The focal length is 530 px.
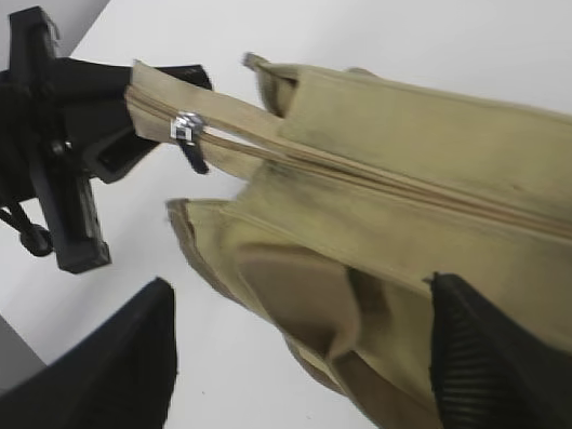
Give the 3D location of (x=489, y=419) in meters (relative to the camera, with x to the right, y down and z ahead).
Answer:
(0.033, 0.033, 0.086)

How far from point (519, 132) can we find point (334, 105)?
0.246ft

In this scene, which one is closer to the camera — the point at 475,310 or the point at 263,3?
the point at 475,310

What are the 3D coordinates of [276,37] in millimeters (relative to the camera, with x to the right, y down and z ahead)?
(-9, -174, 519)

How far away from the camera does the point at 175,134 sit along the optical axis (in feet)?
0.772

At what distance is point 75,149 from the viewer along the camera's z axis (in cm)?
25.4

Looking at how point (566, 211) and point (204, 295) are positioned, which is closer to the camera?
point (566, 211)

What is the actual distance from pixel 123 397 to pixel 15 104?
20.0cm

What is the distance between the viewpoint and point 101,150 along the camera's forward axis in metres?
0.256

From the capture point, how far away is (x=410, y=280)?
7.31 inches

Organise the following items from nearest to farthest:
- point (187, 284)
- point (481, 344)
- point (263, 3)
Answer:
point (481, 344)
point (187, 284)
point (263, 3)

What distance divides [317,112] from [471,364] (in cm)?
15.1

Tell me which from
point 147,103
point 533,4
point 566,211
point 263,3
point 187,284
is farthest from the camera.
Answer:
point 263,3

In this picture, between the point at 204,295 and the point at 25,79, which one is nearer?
the point at 25,79

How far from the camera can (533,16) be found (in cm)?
40.0

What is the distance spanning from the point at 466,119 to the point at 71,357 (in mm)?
160

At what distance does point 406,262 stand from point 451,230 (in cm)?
1.9

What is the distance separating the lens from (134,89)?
24.2 centimetres

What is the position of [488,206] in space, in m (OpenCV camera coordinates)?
(0.070, -0.003, 0.180)

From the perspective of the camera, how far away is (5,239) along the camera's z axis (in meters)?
0.604

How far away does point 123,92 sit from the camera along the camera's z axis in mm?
251

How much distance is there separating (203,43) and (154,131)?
348 mm

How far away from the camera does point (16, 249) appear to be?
1.935ft
